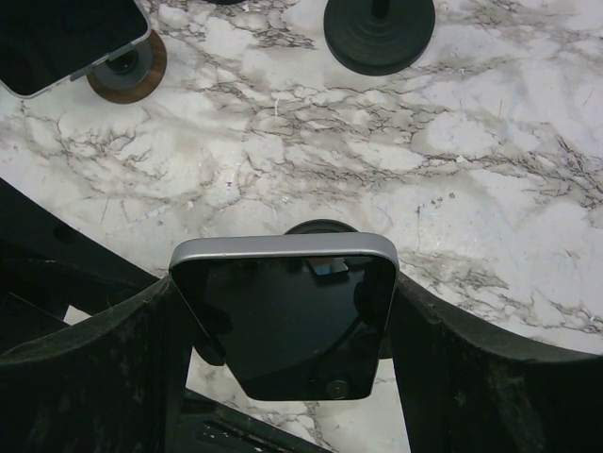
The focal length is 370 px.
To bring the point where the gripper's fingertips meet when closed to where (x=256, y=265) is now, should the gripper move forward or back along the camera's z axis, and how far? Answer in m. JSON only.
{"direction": "back", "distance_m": 0.040}

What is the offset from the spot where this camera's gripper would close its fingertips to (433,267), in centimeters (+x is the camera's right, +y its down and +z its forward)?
(13.1, 1.8, 20.8)

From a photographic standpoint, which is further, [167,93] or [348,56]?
[167,93]

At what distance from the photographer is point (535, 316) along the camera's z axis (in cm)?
34.4

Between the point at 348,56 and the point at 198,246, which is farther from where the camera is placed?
the point at 348,56

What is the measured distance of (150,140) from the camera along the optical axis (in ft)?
1.308

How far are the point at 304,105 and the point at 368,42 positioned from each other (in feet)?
0.286

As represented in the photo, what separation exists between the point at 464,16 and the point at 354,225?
24.3 cm

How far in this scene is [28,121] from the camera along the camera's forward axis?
1.366 feet

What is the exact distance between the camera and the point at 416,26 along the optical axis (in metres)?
0.363

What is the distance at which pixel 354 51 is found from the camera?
368 mm

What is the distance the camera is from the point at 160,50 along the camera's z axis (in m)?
0.403

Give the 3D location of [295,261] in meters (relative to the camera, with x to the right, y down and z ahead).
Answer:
(-0.003, 0.009, 0.107)

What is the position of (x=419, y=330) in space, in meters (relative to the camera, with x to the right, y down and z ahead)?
(0.031, 0.027, 0.099)

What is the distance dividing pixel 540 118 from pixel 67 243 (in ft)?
1.331

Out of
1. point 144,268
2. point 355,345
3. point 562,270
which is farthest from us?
point 144,268

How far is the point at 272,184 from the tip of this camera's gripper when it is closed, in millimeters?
242

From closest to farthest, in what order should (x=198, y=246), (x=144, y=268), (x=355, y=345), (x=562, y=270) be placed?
(x=198, y=246)
(x=355, y=345)
(x=562, y=270)
(x=144, y=268)

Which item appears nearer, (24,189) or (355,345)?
(355,345)

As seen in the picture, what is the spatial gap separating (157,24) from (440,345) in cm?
45.8

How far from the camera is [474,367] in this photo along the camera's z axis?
0.220 feet

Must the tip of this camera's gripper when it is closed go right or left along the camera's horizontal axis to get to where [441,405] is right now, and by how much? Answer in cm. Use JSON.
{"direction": "right", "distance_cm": 3.7}

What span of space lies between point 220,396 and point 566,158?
0.413m

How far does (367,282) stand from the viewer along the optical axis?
114 mm

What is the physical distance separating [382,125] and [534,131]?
0.148 metres

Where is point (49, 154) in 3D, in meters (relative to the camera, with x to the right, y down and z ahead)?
(-0.286, -0.084, 0.410)

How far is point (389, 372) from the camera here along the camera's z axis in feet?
1.162
